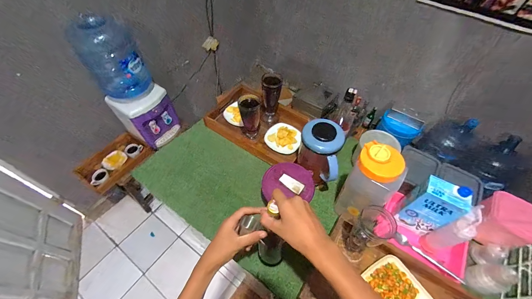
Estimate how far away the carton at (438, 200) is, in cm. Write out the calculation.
Edges: (412, 230), (464, 186)
True size: about 18.4 cm
Size in the image = sqrt((464 - 412)^2 + (230 - 186)^2) = 68 px
Focal length: about 220 px
Depth = focal length * true size / size in the image = 220 * 18.4 / 68 = 59.5 cm
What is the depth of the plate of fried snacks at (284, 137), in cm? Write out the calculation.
Edges: (263, 138), (301, 138)
True size: about 14.5 cm
Size in the image = 301 - 263 = 38 px
Depth = focal length * true size / size in the image = 220 * 14.5 / 38 = 83.9 cm
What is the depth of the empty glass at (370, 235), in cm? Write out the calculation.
Edges: (341, 248), (391, 214)
True size: about 15.4 cm
Size in the image = sqrt((391 - 341)^2 + (248 - 214)^2) = 60 px
Depth = focal length * true size / size in the image = 220 * 15.4 / 60 = 56.5 cm
